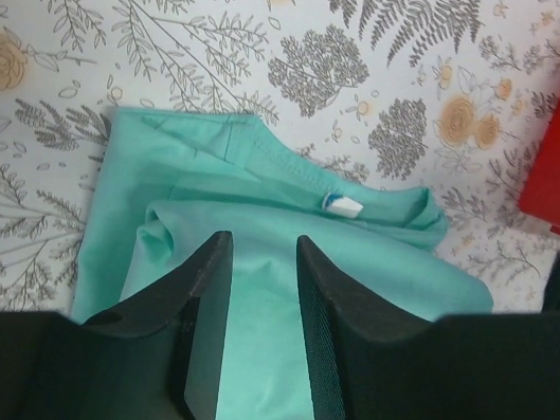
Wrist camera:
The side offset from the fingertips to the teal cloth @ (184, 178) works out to five centimetres to the left.
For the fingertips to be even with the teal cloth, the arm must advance eight centimetres.
